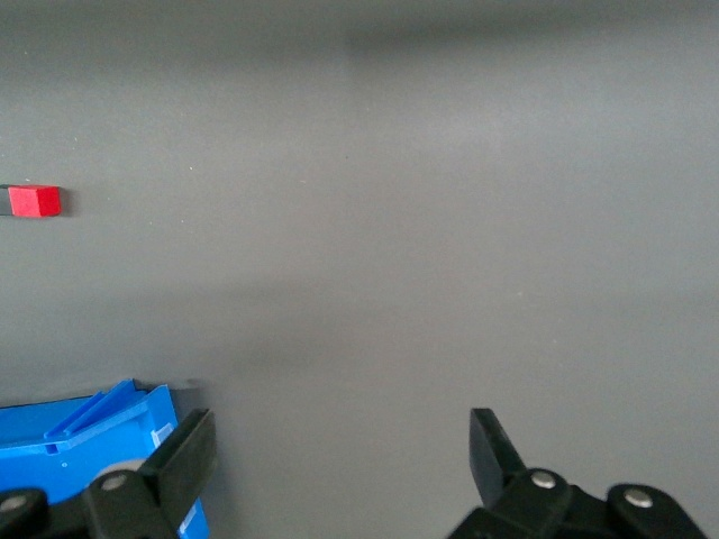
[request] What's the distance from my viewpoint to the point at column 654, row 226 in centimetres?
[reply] 55.0 cm
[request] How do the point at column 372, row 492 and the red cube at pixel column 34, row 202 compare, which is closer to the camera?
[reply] the red cube at pixel column 34, row 202
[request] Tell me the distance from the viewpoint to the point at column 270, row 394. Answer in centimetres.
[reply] 62.1 cm
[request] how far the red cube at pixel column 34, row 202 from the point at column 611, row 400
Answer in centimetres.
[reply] 80.8 cm
